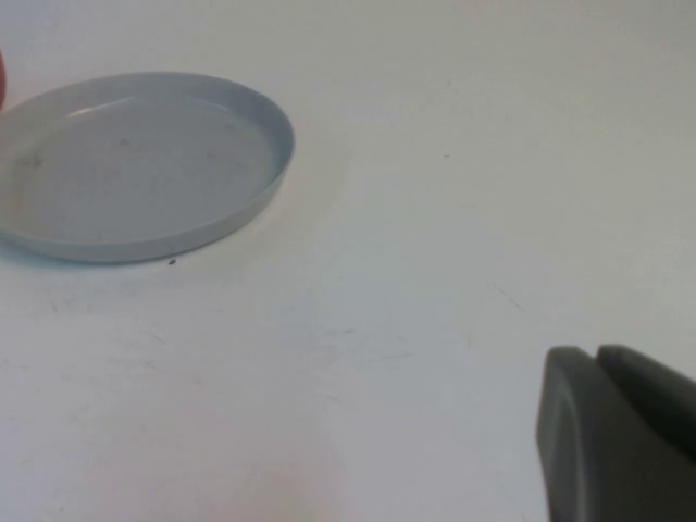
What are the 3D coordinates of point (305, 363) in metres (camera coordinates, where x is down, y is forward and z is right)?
(0.042, 0.289, -0.015)

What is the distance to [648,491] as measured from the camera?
0.240 feet

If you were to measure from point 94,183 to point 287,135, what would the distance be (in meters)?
0.12

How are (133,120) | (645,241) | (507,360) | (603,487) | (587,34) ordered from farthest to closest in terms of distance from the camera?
(587,34), (133,120), (645,241), (507,360), (603,487)

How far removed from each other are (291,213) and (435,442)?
0.16m

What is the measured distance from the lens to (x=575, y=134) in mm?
444

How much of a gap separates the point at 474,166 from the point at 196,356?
0.713 ft

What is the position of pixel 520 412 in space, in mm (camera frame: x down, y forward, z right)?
(60, 273, 75)

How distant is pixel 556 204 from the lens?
15.07 inches

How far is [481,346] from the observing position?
29.9cm

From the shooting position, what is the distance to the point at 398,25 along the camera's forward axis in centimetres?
57.7

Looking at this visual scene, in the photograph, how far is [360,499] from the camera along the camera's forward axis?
0.24 meters

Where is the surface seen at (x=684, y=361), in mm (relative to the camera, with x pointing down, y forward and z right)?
(42, 295, 154)

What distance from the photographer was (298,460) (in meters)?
0.25

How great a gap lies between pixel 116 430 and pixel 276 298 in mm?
95

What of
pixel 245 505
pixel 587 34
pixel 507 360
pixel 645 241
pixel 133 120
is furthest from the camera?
pixel 587 34

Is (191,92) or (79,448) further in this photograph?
(191,92)

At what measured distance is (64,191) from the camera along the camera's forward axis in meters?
0.38

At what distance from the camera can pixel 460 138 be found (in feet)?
1.43

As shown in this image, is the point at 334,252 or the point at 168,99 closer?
the point at 334,252

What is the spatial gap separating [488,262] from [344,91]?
204mm

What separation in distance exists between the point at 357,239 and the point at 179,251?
94 millimetres

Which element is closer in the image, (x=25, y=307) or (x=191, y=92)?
(x=25, y=307)
